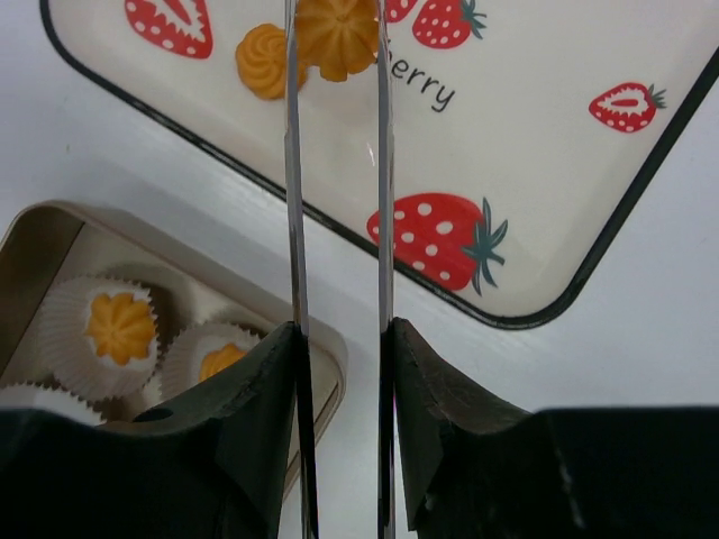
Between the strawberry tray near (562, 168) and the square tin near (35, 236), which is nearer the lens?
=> square tin
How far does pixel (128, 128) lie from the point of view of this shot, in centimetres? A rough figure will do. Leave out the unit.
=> 26
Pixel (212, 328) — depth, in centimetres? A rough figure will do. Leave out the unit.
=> 26
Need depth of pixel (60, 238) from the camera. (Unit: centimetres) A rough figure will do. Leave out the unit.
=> 25
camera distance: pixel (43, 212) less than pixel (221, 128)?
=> Yes
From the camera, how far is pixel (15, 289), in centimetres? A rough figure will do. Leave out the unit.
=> 24
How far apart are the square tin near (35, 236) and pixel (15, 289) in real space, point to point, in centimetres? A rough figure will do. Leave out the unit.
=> 3
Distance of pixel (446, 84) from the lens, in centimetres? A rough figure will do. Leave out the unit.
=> 27
